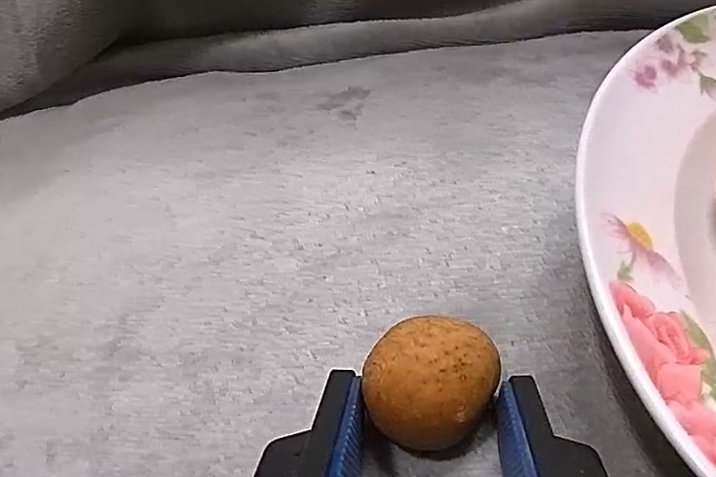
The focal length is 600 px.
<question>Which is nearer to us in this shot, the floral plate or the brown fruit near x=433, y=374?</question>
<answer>The brown fruit.</answer>
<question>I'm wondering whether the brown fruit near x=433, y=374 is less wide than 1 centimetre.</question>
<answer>No.</answer>
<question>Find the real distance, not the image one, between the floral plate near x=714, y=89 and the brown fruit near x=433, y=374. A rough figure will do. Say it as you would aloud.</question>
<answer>Eleven centimetres.</answer>
